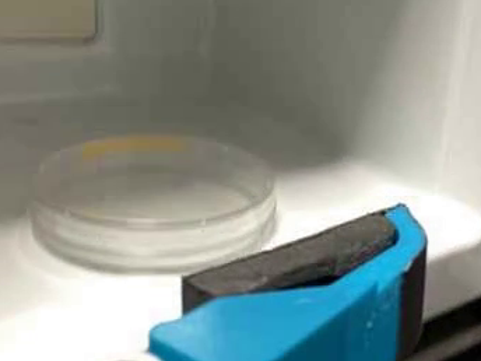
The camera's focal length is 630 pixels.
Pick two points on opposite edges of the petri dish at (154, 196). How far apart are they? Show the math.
Real span ≈ 9.2 cm
Edges: (31, 204), (276, 204)
Span in the image = 276 - 31 = 245 px
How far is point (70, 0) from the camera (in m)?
0.399
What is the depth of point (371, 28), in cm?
32.5
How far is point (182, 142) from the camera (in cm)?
31.2
